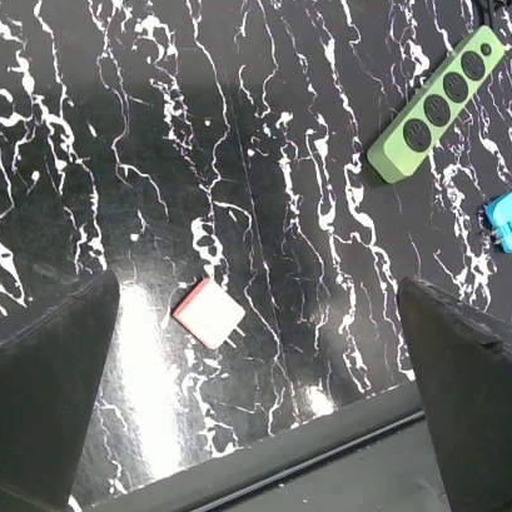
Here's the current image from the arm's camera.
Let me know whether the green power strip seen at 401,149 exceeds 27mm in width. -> Yes.
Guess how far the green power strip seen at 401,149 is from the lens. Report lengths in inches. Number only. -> 19.8
